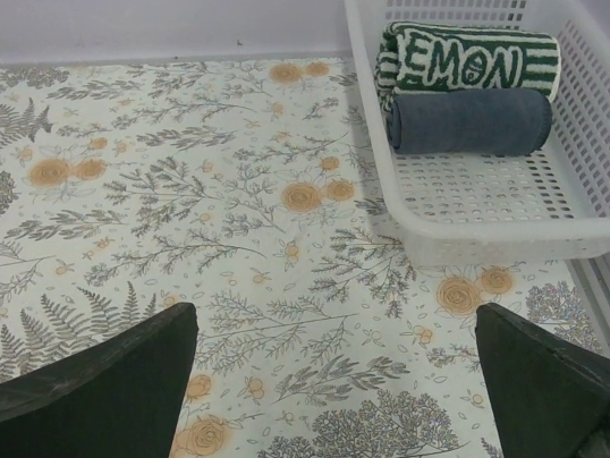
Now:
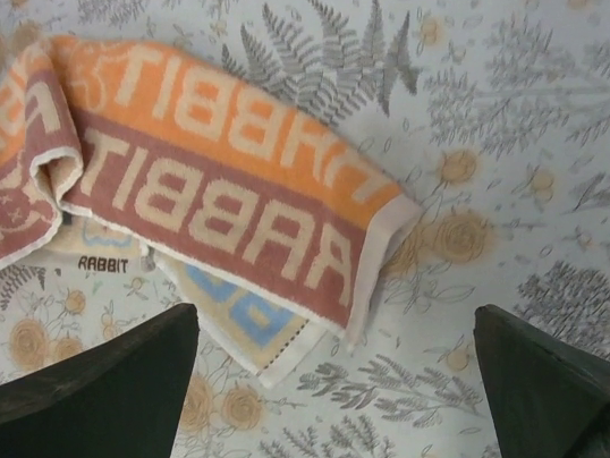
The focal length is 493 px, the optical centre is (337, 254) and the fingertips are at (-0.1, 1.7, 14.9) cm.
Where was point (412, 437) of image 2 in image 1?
out of view
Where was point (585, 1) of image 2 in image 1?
[262, 279]
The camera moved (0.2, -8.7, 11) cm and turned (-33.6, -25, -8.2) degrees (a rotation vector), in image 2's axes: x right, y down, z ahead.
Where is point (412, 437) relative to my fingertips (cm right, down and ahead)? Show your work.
Match in image 1: out of view, so can't triangulate
Depth by eye ≈ 27.7 cm
Right of the camera = (x - centre x) * depth / focal length = (412 - 337) * 27.7 / 493 = 4.2 cm
Down from the camera = (y - centre y) * depth / focal length = (437 - 254) * 27.7 / 493 = 10.3 cm
Offset = (right, down, depth) - fingertips = (4.2, 10.3, 27.7) - (-0.1, 1.7, 14.9) = (4.3, 8.6, 12.8) cm
Between the fingers? no
